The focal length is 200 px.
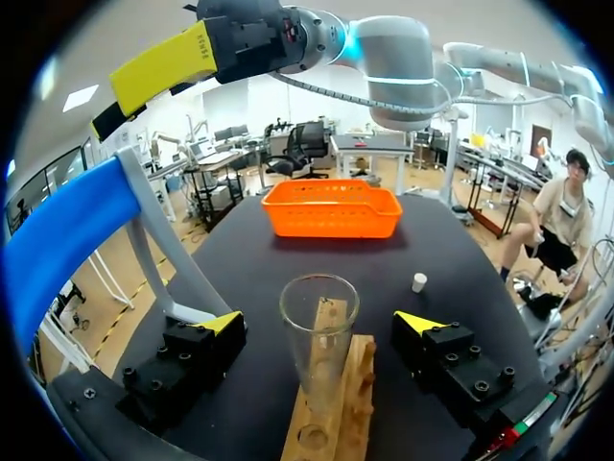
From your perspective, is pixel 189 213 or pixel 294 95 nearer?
pixel 189 213

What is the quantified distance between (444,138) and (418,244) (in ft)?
16.033

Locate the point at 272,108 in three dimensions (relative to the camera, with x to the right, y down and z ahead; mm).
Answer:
(-1135, -3412, 4376)

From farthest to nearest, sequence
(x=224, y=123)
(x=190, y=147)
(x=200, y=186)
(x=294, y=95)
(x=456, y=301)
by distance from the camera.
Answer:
(x=224, y=123)
(x=294, y=95)
(x=200, y=186)
(x=190, y=147)
(x=456, y=301)

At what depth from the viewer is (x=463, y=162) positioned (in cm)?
367.4

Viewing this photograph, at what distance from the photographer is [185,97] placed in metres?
3.744

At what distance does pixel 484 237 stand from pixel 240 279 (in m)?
2.300

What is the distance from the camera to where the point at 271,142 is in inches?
135.05

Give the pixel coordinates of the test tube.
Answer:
(317,336)

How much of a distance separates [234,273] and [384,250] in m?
0.300

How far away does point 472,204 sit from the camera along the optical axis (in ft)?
7.457

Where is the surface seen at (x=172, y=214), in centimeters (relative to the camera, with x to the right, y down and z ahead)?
(-211.1, -37.3, 241.3)

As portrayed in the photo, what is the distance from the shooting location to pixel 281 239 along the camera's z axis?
45.1 cm

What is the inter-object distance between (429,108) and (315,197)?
370 mm

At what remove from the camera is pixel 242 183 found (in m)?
2.679

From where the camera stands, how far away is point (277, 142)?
343.2cm

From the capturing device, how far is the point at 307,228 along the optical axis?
0.436 meters

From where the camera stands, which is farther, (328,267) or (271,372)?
(328,267)
